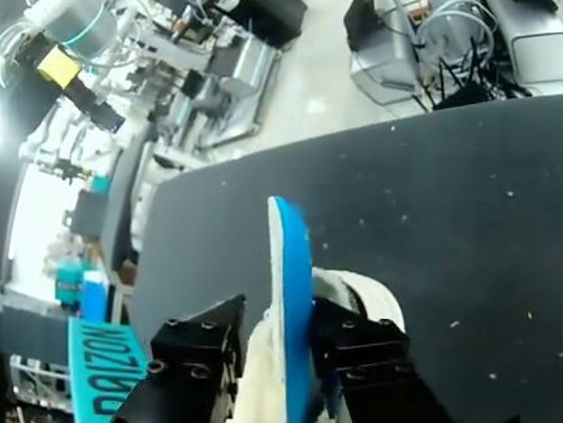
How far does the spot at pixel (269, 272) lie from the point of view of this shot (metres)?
~0.245 m.
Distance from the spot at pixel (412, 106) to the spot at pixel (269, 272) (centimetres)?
~89.8 cm.
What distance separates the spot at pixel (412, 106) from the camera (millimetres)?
~863 mm.
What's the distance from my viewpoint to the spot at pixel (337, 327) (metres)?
~0.086 m.
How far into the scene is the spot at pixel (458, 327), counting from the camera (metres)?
~0.119 m.
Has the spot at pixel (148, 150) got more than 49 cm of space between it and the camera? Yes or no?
Yes.
